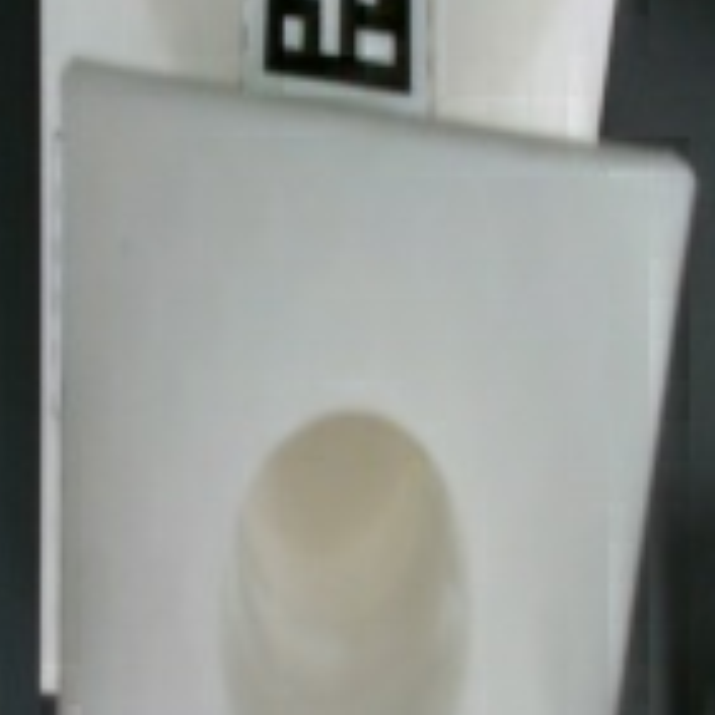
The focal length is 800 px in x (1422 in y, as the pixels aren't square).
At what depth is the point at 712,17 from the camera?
13.8 cm

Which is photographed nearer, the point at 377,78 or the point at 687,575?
the point at 377,78

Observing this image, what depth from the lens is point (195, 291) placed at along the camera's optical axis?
0.071 meters

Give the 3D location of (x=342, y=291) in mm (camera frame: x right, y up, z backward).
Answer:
(-1, 3, -73)

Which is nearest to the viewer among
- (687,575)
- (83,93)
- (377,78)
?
(83,93)

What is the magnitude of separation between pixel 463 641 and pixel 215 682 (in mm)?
25

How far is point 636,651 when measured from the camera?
6.26 inches

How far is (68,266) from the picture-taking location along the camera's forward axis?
0.226 feet

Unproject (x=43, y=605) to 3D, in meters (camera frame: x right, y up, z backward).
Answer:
(-0.058, -0.026, -0.144)

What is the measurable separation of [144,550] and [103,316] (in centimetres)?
1.3

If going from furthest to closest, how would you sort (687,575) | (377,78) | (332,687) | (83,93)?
(687,575) → (377,78) → (332,687) → (83,93)

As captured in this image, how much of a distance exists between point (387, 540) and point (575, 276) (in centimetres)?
3.5

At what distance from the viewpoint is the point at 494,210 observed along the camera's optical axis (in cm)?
7.3

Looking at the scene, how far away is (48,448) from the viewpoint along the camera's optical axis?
139 mm

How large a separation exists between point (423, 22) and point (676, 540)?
0.076 meters

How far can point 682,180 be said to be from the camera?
7.4 cm

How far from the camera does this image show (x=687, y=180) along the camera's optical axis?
7.5 cm

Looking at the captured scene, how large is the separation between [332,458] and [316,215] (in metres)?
0.032

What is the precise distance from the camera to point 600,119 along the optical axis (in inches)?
5.44

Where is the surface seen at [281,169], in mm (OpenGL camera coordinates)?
(-7, 9, -70)

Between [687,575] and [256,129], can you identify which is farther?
[687,575]

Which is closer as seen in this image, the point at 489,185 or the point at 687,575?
the point at 489,185
